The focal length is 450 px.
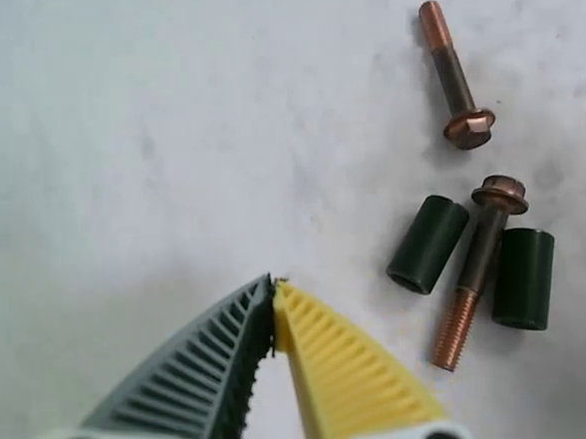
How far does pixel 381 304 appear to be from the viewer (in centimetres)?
17.1

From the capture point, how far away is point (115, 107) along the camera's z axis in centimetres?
20.6

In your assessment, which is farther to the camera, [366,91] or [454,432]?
[366,91]

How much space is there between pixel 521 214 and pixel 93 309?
0.171 meters

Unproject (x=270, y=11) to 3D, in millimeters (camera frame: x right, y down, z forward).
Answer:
(-11, -101, 220)

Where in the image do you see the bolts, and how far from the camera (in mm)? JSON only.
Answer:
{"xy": [457, 73], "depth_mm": 191}

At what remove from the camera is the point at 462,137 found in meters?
0.182

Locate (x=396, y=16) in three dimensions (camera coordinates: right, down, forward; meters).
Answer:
(0.049, -0.097, 0.215)

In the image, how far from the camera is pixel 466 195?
0.183 metres

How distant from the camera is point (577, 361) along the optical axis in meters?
0.160

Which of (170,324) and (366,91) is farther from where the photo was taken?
(366,91)

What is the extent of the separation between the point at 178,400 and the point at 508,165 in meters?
0.160

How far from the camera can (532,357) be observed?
16.2cm

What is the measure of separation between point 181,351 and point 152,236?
96 millimetres

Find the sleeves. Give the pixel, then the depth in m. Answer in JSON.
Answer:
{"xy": [428, 243], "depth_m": 0.163}

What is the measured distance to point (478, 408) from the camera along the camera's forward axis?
0.517 ft

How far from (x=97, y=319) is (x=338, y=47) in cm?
15.6

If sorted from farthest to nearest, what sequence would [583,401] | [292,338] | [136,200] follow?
[136,200], [583,401], [292,338]

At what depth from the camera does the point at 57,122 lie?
0.672ft
